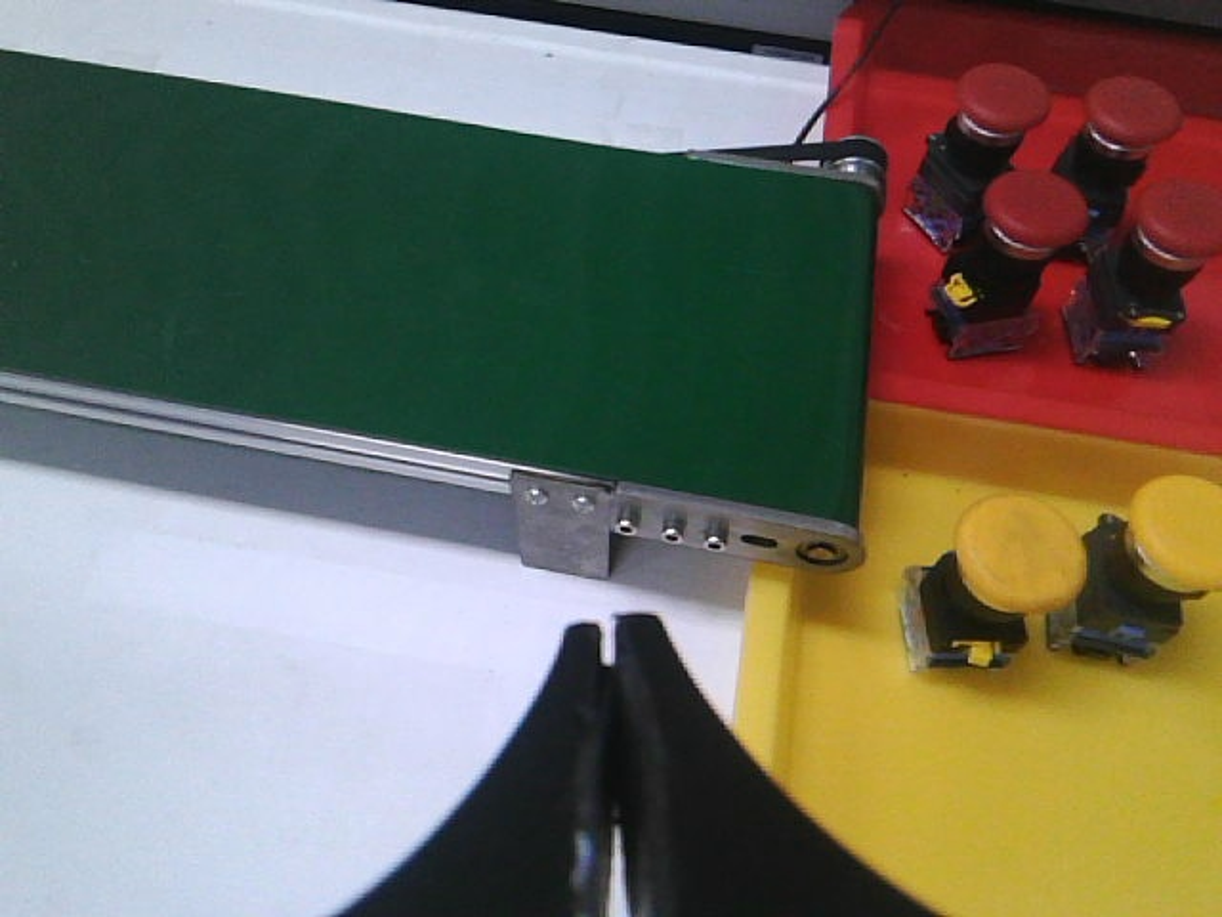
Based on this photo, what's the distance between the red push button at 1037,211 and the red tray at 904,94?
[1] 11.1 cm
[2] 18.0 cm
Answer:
2
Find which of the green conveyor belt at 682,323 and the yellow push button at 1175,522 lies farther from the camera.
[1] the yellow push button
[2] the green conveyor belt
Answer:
2
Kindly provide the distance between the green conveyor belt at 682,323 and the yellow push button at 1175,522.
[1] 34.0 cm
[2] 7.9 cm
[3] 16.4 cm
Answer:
3
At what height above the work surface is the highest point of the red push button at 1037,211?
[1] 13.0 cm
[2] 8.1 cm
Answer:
2
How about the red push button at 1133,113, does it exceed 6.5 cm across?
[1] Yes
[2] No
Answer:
2
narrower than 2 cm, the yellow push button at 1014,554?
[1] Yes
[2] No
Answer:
2
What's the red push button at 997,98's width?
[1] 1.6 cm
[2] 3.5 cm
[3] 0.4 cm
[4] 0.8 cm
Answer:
2
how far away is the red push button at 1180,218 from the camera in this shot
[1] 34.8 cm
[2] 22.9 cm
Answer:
1
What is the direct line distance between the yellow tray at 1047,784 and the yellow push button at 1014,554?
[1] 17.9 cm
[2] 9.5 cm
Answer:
2
